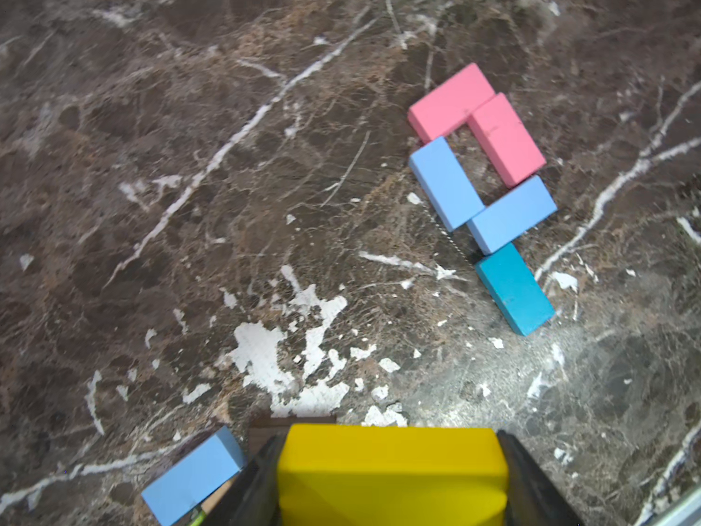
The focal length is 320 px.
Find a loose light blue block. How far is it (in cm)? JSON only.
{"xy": [189, 477], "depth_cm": 21.2}
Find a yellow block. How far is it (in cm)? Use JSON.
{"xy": [390, 484], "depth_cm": 7.9}
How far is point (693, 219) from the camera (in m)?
0.259
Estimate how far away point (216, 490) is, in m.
0.215
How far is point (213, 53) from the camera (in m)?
0.242
